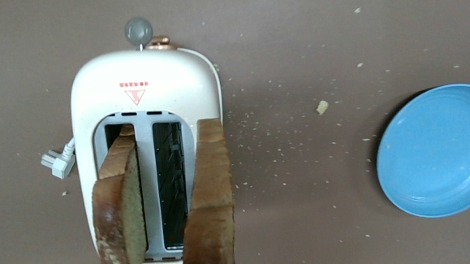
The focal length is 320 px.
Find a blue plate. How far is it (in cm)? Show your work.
Pixel: (433, 160)
Edge pixels: (433, 88), (433, 217)
Span in pixels = 217 - 88 = 129 px
True span ~ 19.2 cm
Depth = focal length * true span / span in pixels = 320 * 19.2 / 129 = 47.6 cm
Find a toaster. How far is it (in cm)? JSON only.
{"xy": [157, 88], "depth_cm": 26.2}
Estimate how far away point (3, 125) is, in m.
0.422
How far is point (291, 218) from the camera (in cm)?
48.3
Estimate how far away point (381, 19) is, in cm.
40.9
